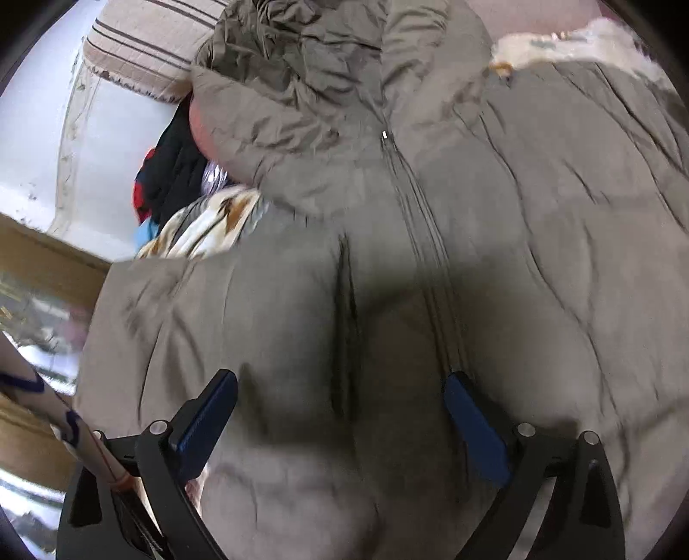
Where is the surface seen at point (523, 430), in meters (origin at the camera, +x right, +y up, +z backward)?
(0.059, -0.043, -0.062)

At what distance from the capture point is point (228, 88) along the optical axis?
168 mm

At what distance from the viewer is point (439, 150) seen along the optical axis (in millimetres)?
147

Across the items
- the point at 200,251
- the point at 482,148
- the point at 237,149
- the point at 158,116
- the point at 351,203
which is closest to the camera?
the point at 482,148

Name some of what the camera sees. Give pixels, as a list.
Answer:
- zip [414,203]

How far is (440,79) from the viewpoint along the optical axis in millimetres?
132

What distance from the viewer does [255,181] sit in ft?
0.735

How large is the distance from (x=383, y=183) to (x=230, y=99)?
16.1 cm

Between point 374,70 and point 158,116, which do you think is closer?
point 374,70

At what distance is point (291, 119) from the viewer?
0.184 m

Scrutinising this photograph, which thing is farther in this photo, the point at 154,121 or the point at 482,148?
the point at 154,121

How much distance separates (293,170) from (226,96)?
103mm

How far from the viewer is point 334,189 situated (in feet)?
0.626

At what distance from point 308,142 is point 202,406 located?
7.99 inches

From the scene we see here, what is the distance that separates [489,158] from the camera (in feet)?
0.401

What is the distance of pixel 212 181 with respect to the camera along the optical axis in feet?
1.405

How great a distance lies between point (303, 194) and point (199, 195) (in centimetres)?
37.0

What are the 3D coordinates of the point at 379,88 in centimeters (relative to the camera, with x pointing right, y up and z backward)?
(3.8, 20.4, -19.7)
